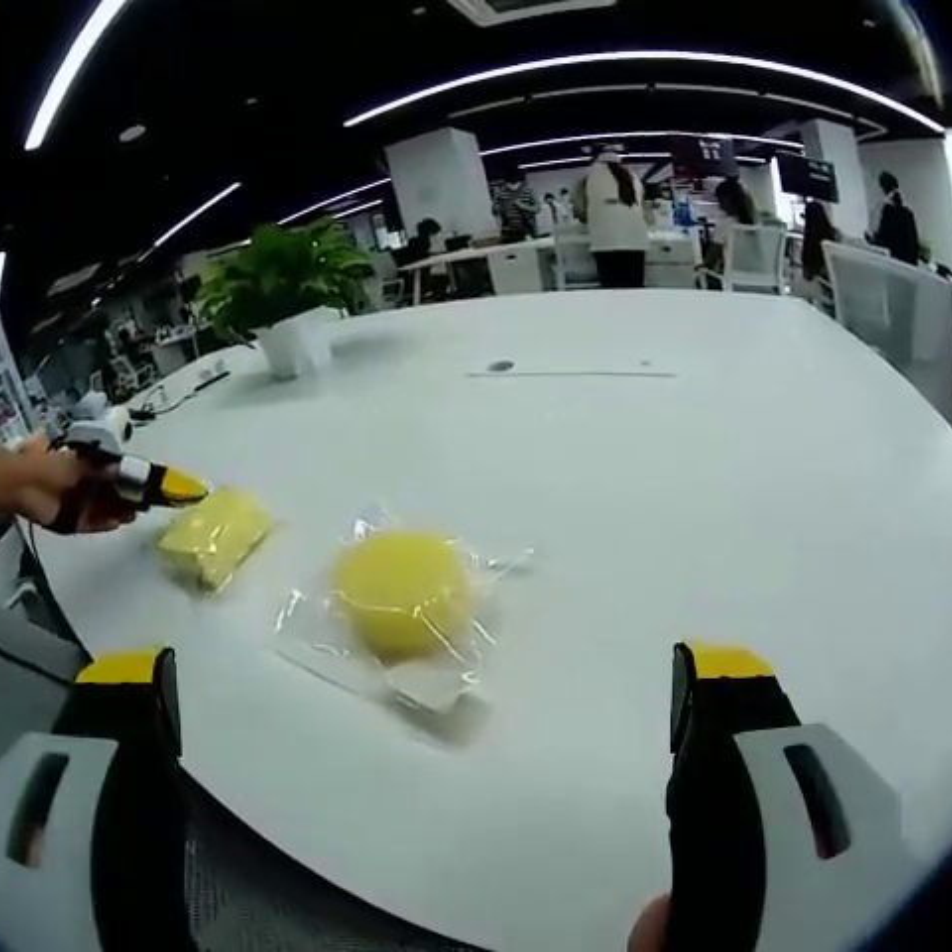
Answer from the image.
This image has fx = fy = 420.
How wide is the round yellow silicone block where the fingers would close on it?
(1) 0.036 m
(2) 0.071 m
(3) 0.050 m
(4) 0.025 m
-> (2) 0.071 m
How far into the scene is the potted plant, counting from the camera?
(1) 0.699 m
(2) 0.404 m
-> (1) 0.699 m
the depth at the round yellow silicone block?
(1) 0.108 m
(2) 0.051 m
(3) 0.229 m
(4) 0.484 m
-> (3) 0.229 m
